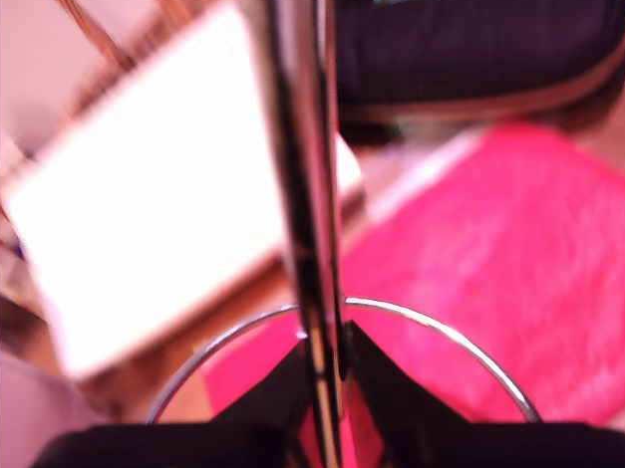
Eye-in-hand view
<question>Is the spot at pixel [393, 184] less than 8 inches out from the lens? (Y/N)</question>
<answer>N</answer>
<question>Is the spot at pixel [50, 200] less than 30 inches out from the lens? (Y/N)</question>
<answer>Y</answer>
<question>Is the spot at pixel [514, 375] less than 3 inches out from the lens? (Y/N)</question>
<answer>N</answer>
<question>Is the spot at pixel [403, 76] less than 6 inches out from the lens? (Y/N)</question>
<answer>N</answer>
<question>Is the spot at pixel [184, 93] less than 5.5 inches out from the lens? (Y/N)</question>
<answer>N</answer>
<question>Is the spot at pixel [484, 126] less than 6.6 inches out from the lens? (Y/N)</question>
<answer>N</answer>
